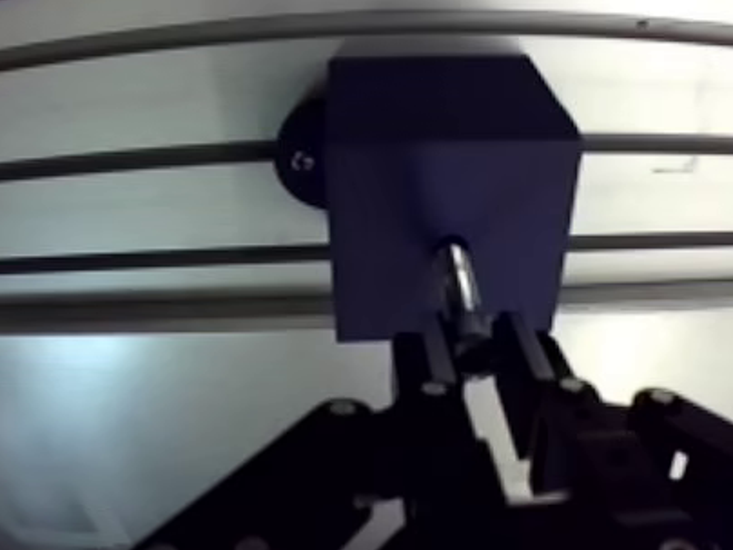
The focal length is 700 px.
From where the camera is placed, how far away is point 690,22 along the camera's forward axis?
24.2 centimetres

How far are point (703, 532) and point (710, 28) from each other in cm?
22.7

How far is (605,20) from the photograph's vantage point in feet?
0.798

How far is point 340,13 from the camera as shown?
0.789ft

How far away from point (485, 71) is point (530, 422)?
0.440 feet

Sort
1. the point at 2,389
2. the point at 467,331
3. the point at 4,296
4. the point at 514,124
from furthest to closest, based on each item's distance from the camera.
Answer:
the point at 2,389
the point at 4,296
the point at 514,124
the point at 467,331

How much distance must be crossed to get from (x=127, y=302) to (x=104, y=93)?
0.346 feet

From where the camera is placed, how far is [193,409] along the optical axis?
342mm

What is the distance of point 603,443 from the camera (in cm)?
11.0

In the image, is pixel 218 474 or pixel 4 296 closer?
pixel 4 296

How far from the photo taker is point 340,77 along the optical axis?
22.9cm

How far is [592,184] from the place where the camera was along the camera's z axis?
28.0 centimetres

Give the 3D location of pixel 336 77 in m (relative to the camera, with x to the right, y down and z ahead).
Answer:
(-0.010, -0.067, 0.229)

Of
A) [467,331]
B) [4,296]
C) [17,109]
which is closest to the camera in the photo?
[467,331]

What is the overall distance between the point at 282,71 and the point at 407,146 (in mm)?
80

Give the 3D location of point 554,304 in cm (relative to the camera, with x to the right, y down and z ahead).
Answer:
(6.2, 1.0, 22.6)

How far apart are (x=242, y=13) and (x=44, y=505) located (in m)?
0.338

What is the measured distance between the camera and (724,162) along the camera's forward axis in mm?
274

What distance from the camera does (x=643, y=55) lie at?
0.802 feet

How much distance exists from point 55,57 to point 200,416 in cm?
19.3

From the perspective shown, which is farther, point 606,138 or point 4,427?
point 4,427

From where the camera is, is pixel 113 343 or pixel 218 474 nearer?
pixel 113 343

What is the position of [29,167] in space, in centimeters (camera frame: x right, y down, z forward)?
(-14.4, -4.6, 27.1)
